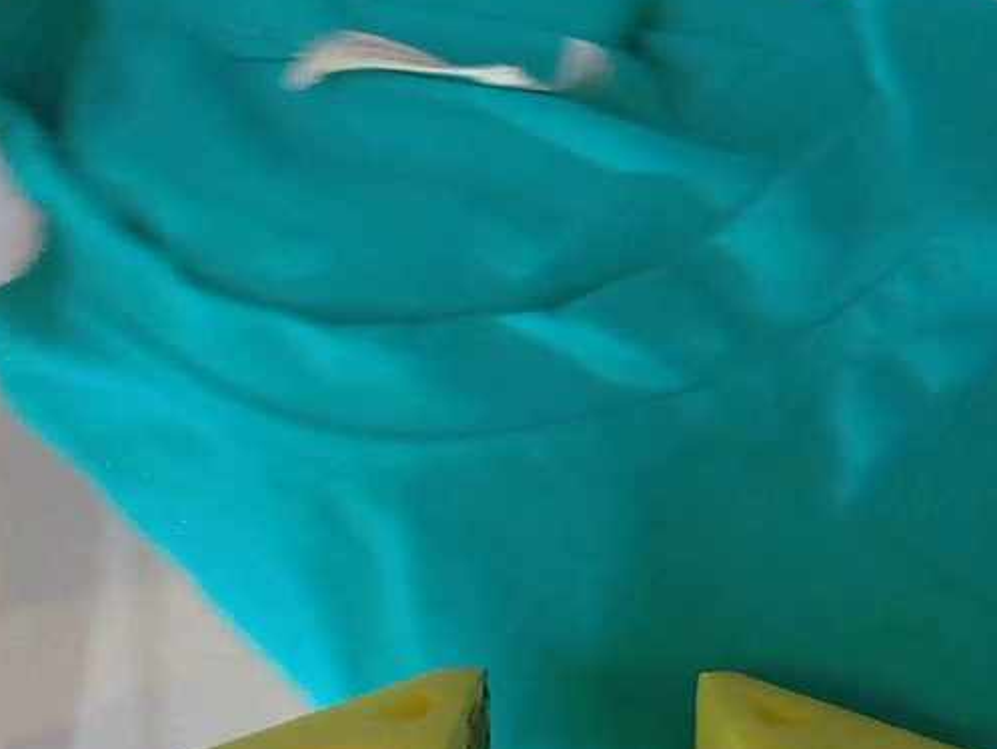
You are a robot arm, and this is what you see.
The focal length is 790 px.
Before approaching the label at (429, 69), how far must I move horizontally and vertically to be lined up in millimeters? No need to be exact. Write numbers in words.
left by thirty-three millimetres, then up by sixty-five millimetres

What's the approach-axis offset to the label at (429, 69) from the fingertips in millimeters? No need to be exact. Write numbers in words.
one hundred five millimetres

